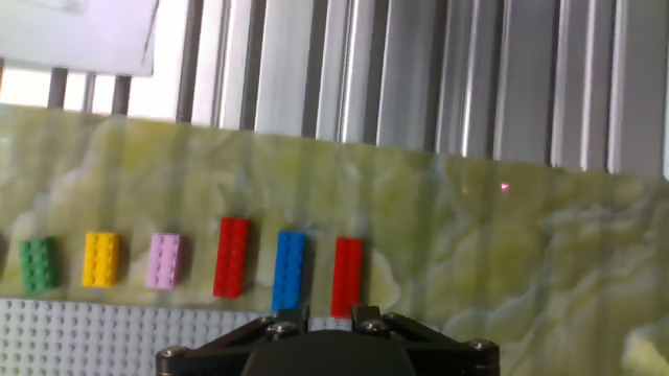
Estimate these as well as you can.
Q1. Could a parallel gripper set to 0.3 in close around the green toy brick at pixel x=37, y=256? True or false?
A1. False

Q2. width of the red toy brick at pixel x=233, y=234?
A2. 0.6 in

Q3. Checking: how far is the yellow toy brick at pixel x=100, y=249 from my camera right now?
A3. 10.9 in

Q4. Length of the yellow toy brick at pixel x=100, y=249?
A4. 1.2 in

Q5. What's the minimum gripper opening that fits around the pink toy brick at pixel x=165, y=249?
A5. 0.6 in

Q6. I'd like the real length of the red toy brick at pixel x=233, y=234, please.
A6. 1.8 in

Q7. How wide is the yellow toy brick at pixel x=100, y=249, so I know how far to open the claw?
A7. 0.7 in

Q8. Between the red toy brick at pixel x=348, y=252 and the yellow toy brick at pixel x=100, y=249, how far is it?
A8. 5.7 in

